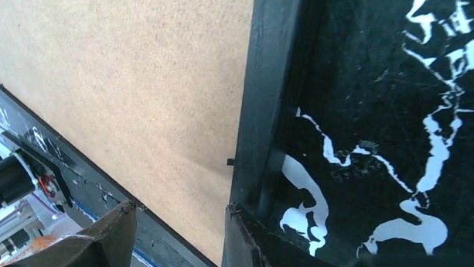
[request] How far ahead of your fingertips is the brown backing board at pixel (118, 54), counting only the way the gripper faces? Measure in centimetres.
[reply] The brown backing board at pixel (118, 54): 7.7 cm.
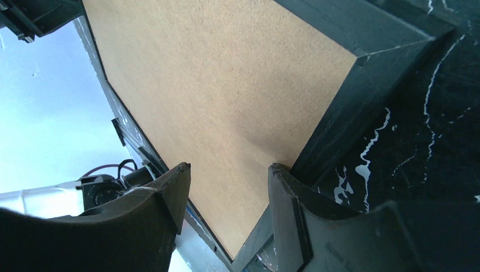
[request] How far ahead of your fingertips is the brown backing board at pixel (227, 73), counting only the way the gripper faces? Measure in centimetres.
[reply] The brown backing board at pixel (227, 73): 5.0 cm.
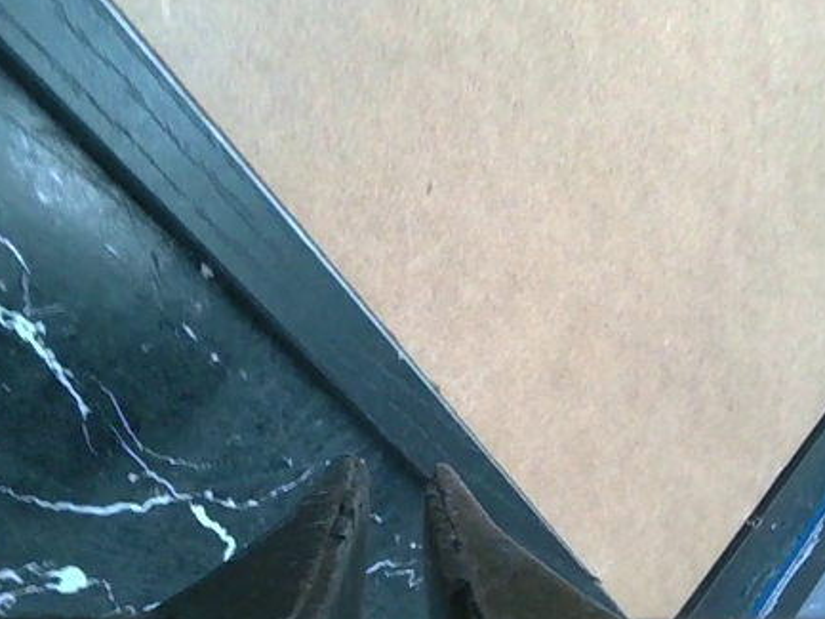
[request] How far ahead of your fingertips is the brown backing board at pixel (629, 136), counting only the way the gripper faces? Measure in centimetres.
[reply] The brown backing board at pixel (629, 136): 9.4 cm.
